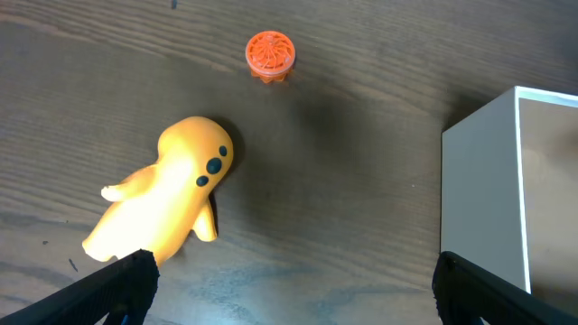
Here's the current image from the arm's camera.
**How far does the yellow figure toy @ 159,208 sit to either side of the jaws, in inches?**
left 3.9in

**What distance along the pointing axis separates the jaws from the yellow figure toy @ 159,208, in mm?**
about 111mm

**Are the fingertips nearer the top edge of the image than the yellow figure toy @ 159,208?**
no

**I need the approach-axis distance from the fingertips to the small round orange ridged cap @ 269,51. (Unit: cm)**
about 25.3cm

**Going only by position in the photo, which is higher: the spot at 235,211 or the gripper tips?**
the spot at 235,211

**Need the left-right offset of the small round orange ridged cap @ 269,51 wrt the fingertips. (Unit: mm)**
left 22mm

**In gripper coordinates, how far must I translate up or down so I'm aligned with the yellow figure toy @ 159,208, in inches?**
down 2.2in

